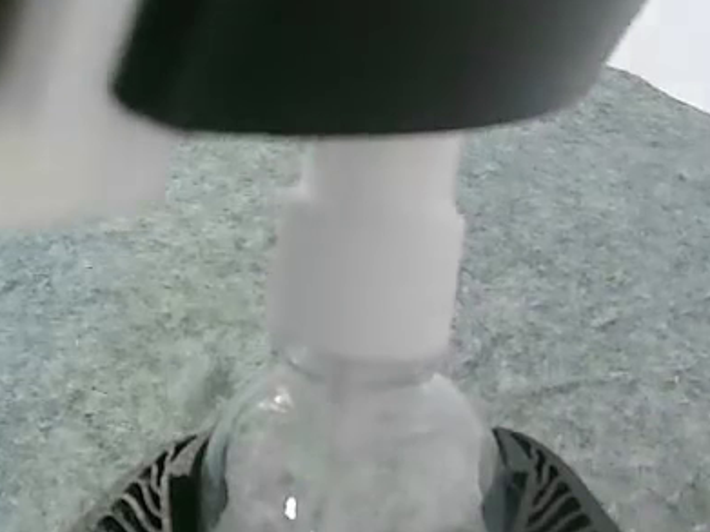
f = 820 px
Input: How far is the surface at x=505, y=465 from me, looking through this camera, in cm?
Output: roughly 12.0 cm
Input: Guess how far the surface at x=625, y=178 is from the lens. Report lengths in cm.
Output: roughly 37.7 cm
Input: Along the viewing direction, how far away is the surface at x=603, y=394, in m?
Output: roughly 0.283 m
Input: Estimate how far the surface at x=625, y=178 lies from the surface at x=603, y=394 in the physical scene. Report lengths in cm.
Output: roughly 13.3 cm
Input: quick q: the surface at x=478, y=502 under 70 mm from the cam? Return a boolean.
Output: false
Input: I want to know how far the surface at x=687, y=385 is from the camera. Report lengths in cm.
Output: roughly 28.8 cm
